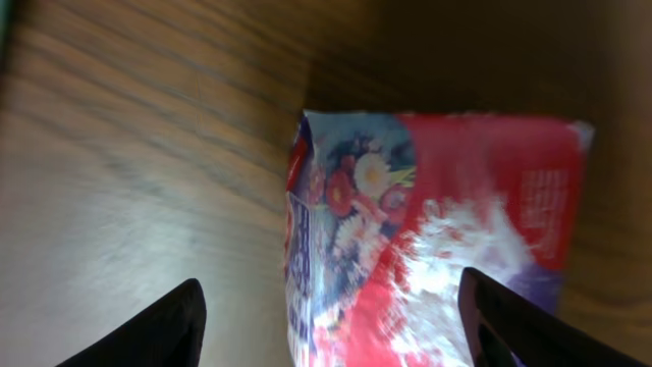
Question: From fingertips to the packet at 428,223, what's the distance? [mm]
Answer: Around 53 mm

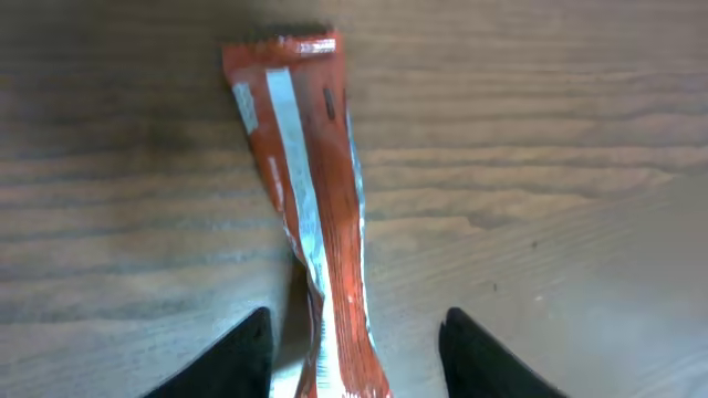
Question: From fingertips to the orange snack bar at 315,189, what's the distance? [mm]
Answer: Around 67 mm

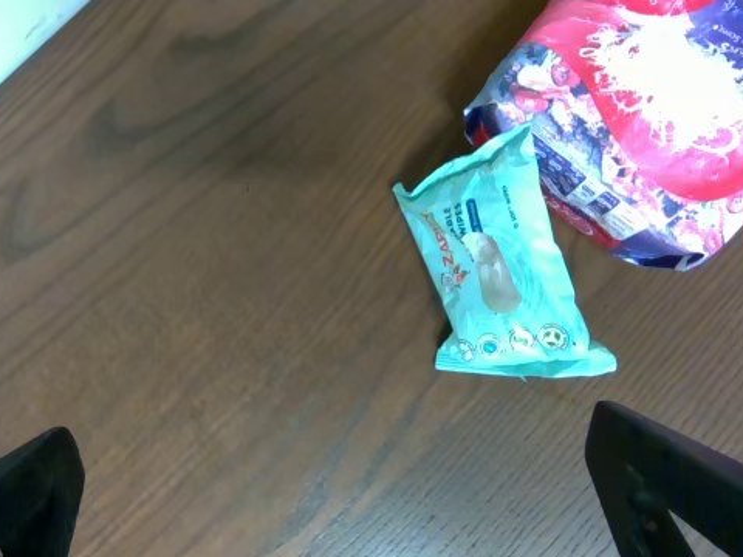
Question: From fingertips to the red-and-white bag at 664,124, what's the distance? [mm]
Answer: Around 227 mm

